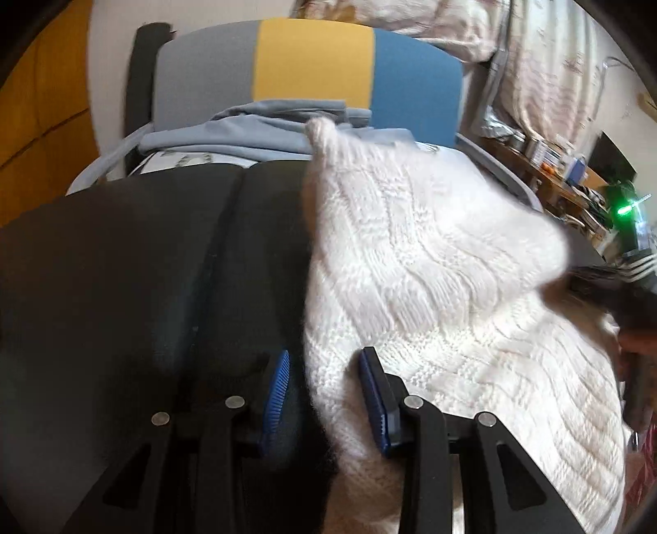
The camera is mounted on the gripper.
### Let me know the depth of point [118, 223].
22.0 centimetres

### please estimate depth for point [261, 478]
9.8 centimetres

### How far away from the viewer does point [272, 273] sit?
19.4 centimetres

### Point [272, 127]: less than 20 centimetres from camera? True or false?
false

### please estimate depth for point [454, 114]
70.6 centimetres

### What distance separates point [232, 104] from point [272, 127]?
24.7 centimetres

